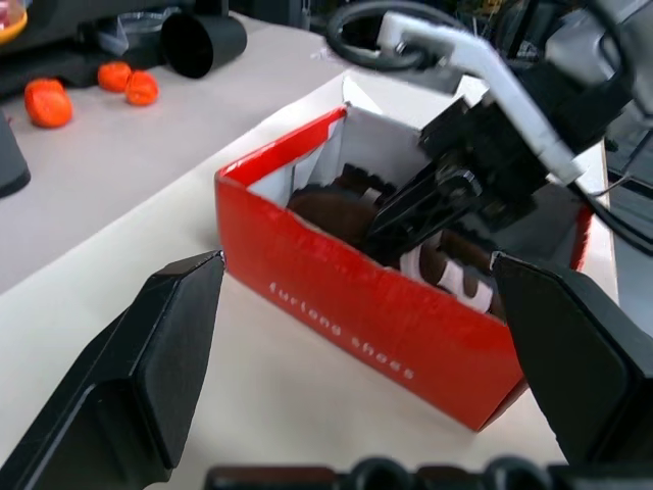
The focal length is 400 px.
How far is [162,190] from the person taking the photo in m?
0.307

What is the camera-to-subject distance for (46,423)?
0.053 metres

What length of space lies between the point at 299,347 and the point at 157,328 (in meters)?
0.167

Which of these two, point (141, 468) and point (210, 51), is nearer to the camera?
point (141, 468)

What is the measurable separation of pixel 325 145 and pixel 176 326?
0.250m

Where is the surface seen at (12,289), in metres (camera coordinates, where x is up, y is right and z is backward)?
(-0.025, -0.182, -0.229)

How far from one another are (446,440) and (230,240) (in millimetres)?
161

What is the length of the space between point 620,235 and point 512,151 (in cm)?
9.6

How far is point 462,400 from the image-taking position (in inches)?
7.86

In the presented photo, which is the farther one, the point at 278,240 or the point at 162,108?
the point at 162,108

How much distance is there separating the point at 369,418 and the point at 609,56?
0.198m

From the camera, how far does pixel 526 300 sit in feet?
0.286

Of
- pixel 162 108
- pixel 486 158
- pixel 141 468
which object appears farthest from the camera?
pixel 162 108

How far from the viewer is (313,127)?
0.914ft

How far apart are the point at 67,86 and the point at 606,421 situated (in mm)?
581

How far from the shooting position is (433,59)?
0.516ft

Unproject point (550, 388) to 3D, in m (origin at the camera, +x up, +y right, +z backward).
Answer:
(-0.028, 0.043, -0.077)

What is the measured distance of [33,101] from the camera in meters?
0.387

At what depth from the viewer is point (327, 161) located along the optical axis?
1.026 feet

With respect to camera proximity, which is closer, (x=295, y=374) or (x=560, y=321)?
(x=560, y=321)

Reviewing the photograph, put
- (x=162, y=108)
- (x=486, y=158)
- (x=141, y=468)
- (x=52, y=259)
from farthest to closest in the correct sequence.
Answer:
1. (x=162, y=108)
2. (x=52, y=259)
3. (x=486, y=158)
4. (x=141, y=468)

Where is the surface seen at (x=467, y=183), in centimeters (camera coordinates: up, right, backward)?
(2.9, 6.6, -18.8)

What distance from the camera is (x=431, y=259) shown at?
224 millimetres
